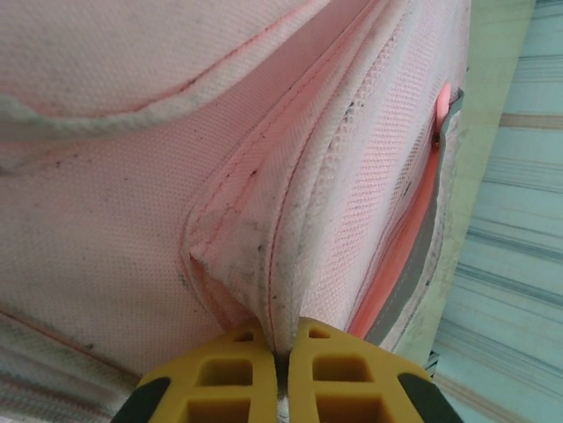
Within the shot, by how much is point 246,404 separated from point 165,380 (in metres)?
0.016

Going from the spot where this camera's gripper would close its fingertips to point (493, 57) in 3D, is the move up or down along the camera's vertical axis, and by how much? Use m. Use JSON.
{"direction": "up", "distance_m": 0.252}

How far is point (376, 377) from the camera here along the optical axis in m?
0.063

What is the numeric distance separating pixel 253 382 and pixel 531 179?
71.7 centimetres

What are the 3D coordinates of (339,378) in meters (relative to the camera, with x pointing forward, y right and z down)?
(0.074, 0.013, 0.037)

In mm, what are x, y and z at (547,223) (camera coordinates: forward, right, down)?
(585, 465, 24)

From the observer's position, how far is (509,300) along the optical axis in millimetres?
610

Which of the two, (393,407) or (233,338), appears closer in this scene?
(393,407)

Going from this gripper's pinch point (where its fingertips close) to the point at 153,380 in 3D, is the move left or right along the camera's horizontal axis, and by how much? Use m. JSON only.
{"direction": "left", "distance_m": 0.024}

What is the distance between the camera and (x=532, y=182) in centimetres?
60.5

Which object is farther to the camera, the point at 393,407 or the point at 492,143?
the point at 492,143

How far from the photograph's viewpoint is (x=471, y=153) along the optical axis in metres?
0.524

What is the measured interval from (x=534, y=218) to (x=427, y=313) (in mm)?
262

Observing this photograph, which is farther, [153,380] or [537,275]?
[537,275]

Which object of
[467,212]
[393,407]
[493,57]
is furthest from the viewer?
[467,212]

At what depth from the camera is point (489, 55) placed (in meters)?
0.477

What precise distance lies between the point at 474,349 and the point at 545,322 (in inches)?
5.01

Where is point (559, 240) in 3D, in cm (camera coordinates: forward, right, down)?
(57.2, 47.6, 5.2)

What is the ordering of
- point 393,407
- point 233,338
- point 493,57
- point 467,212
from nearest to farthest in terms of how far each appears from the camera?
point 393,407 → point 233,338 → point 493,57 → point 467,212

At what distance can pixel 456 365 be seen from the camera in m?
0.656

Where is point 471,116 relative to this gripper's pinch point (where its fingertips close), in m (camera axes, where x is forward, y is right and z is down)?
(0.387, 0.272, -0.165)

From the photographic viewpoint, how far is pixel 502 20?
48.1 cm

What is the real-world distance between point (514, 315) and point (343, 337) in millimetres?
682

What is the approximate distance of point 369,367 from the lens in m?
0.066

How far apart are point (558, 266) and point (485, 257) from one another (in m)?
0.107

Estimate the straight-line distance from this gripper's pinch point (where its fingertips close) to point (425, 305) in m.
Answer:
0.514

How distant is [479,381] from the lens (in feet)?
2.064
